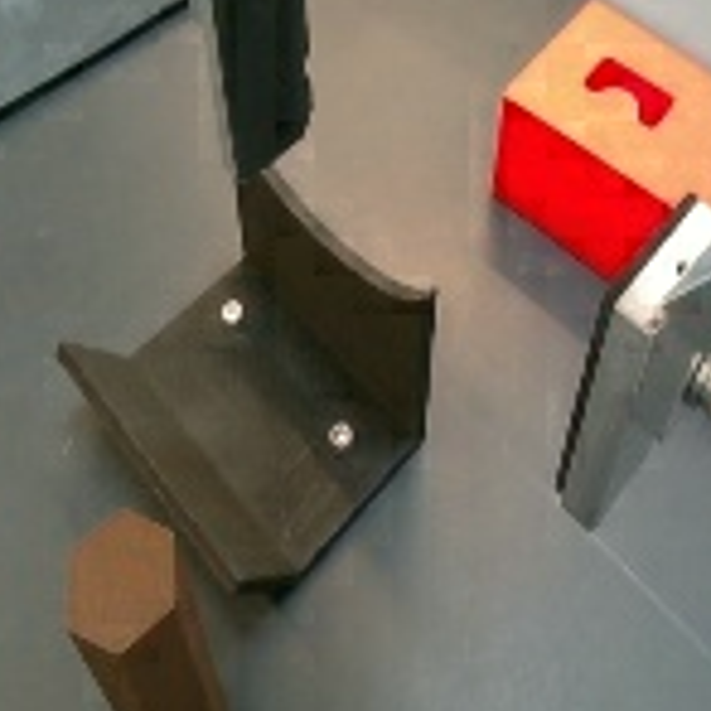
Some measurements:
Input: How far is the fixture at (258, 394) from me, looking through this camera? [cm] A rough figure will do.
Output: 35 centimetres.
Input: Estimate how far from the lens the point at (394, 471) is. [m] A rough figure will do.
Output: 0.33 metres.
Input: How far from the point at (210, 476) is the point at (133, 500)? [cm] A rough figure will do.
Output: 4 centimetres.
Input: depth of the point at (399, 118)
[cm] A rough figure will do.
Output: 45 centimetres.
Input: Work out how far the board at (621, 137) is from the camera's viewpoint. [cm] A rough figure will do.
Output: 36 centimetres.
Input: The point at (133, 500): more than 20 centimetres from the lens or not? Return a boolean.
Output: True
